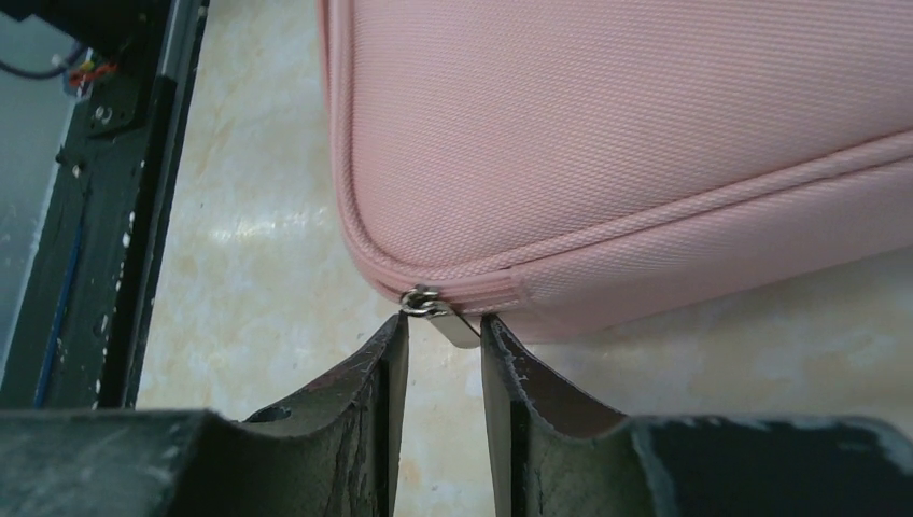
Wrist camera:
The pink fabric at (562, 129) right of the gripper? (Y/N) Y
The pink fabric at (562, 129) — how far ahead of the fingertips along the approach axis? approx. 26 mm
